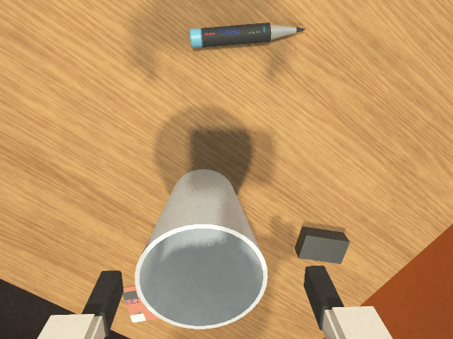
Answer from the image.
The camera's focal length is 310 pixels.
> Distance and direction, both horizontal and vertical, from the gripper's aim to the marker located at (239, 34) (centimeters)? Use a full sentence.
The alignment correction needed for the marker located at (239, 34) in the gripper frame is 2.2 centimeters right and 11.4 centimeters up.
> Is the gripper pointing at the cup located at (201, 259) tightly enough, meaning within 5 centimeters?
No.
> Determine how far the end effector tips are from the block located at (321, 245). Use centimeters. Use a full sentence.
The block located at (321, 245) lies roughly 21.3 centimeters from the fingertips.
> For this image, determine the depth of the cup located at (201, 259). Use centimeters. Use a full sentence.
The depth of the cup located at (201, 259) is 28.7 centimeters.
> Distance of the marker located at (239, 34) from the lens (centimeters)? Use a full sentence.
The camera sees the marker located at (239, 34) at a depth of 25.5 centimeters.
> left/right distance from the fingertips to the spot at pixel (202, 308)
Use centimeters. Use a full sentence.
The horizontal offset in the image from the tool tip to the spot at pixel (202, 308) is 1.0 centimeters left.
